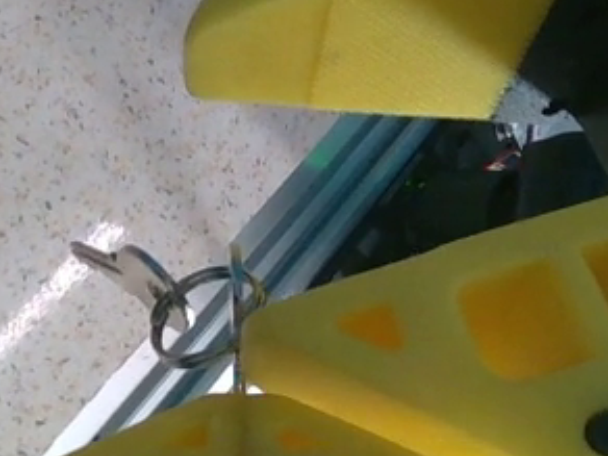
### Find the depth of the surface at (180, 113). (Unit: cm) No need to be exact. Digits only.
38

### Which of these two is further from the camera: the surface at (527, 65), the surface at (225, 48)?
surface at (527, 65)

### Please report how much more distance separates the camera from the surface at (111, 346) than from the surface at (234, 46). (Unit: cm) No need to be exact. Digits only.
26

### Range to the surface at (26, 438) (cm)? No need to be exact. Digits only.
34

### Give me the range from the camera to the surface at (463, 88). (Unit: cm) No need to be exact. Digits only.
13

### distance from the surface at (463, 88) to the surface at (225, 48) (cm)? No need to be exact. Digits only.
4

